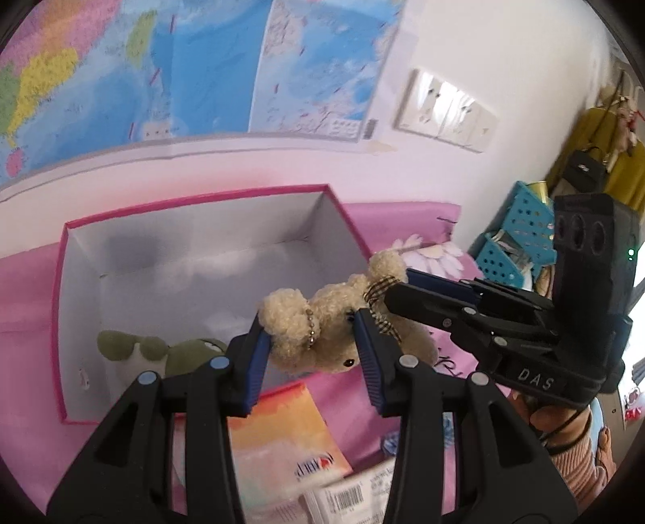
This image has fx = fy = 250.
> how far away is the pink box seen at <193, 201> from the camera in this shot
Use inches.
8.0 in.
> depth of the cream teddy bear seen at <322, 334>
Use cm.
10.8 cm.
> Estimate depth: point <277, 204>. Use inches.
9.6 in.
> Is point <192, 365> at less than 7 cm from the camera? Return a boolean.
False
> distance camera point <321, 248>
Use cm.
28.7 cm.
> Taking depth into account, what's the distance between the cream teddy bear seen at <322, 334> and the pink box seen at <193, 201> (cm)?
16.9 cm.
